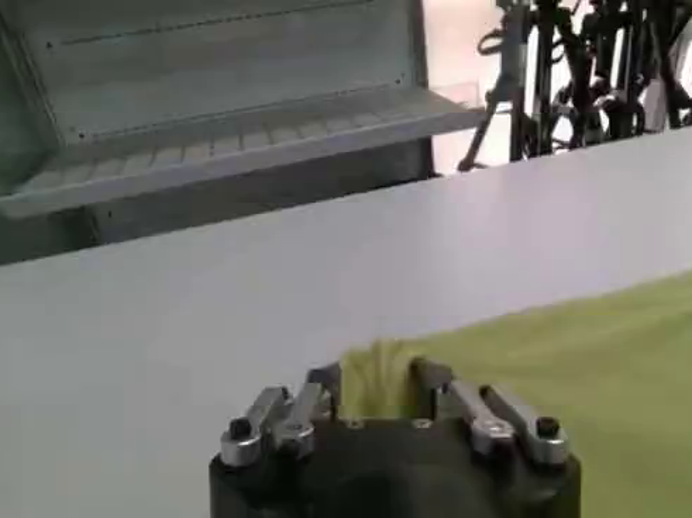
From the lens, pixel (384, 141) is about 0.906 m away.
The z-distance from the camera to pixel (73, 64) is 1.035 m.
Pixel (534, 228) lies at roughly 0.342 m from the camera.
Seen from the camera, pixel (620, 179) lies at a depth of 0.398 m.
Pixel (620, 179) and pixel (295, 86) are 0.924 m apart.
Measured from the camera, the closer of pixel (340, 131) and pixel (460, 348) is pixel (460, 348).
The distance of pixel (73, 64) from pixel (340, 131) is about 0.634 m.
